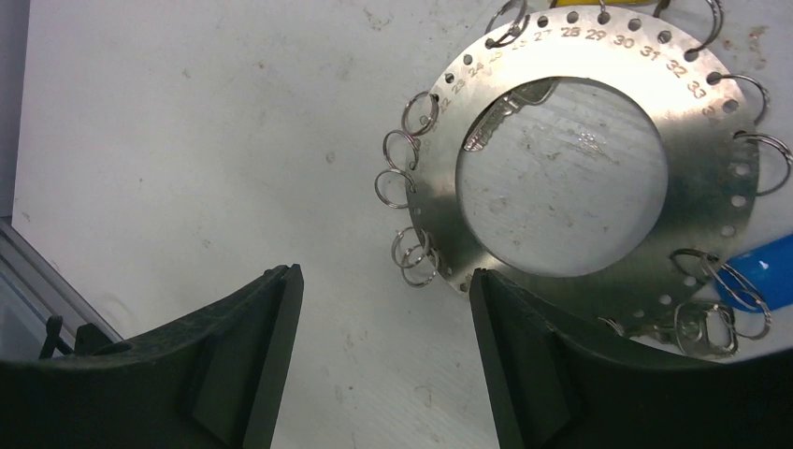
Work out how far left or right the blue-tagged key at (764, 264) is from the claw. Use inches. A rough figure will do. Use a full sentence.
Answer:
In the left-right direction, the blue-tagged key at (764, 264) is displaced from the claw by 5 in to the right.
